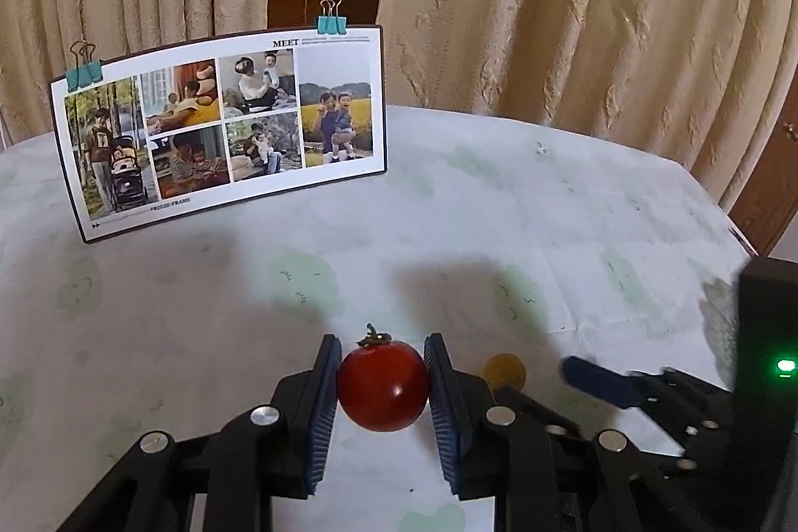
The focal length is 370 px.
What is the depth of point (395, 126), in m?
0.408
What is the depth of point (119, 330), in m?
0.201
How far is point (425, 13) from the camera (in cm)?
54.4
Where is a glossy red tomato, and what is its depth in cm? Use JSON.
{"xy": [381, 381], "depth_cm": 10.2}
